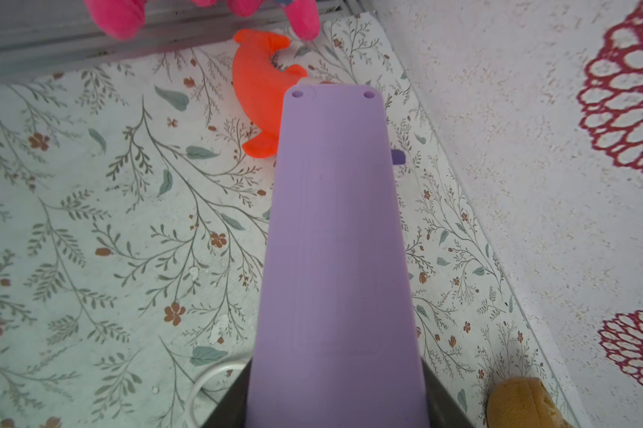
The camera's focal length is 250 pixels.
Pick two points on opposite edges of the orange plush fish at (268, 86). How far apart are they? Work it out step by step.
True size ~ 13.9 cm
Endpoints: (265, 157), (271, 32)
Size in the image = sqrt((271 - 265)**2 + (157 - 32)**2) = 125 px
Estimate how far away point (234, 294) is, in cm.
25.8
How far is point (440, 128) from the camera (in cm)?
44.3
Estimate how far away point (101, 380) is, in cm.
20.5
